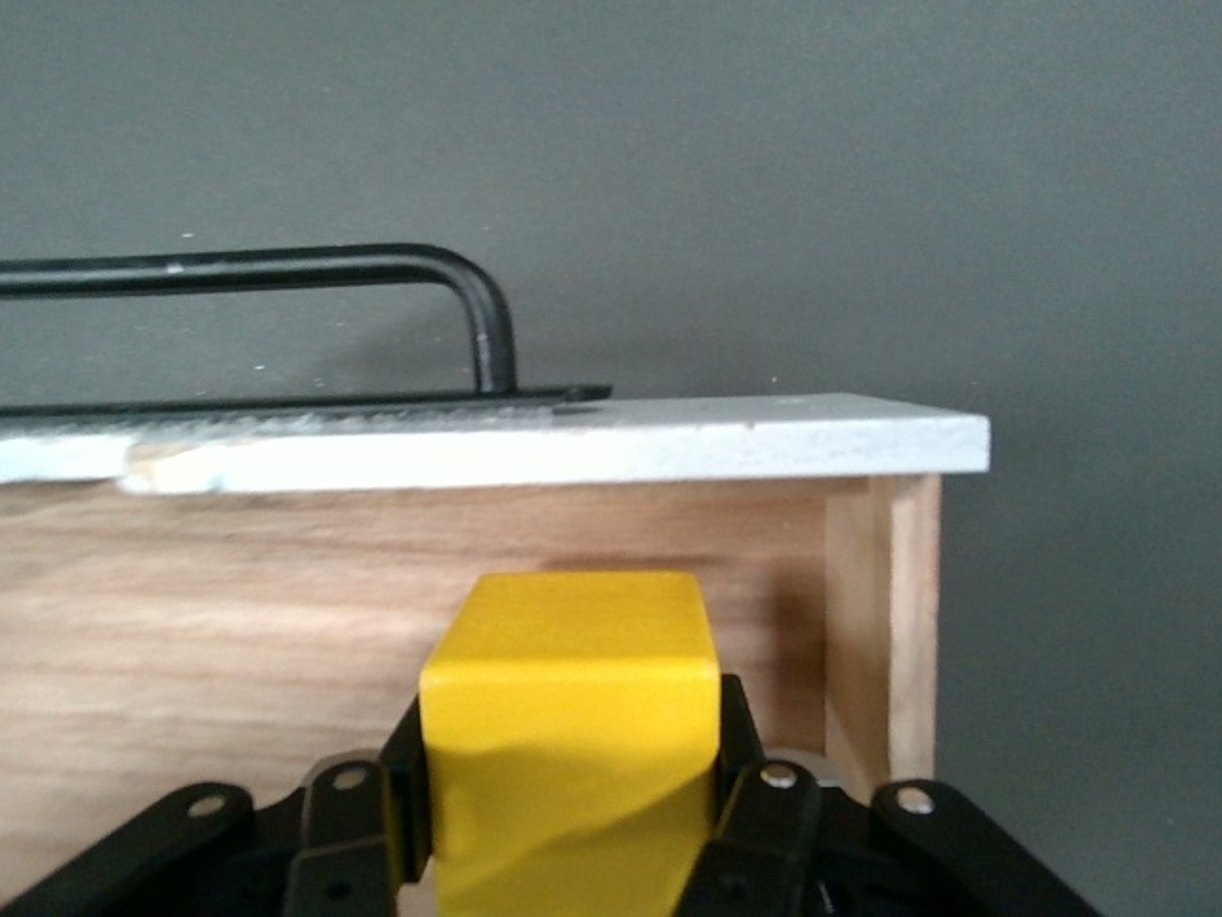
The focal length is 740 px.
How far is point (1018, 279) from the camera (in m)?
0.29
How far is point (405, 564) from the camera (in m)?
0.18
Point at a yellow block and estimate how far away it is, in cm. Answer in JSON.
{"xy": [569, 688], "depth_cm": 11.5}
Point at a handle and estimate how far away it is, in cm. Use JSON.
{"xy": [333, 266], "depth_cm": 14.4}
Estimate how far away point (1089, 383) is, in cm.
29.8
